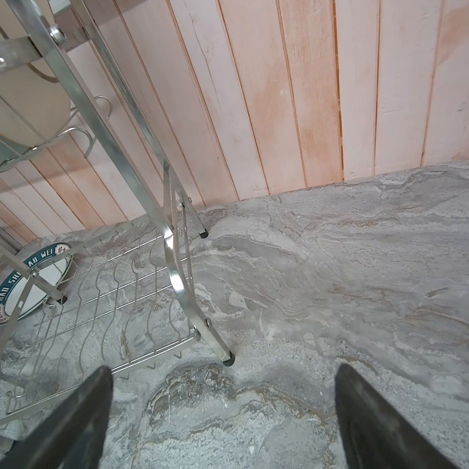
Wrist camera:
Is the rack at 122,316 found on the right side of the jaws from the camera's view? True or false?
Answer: False.
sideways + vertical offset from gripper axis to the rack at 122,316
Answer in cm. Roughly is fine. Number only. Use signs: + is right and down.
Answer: -18, 24
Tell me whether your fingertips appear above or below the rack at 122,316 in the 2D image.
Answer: Below.
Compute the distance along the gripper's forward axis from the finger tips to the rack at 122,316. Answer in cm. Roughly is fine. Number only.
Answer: 28
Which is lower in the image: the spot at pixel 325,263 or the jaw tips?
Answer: The jaw tips.
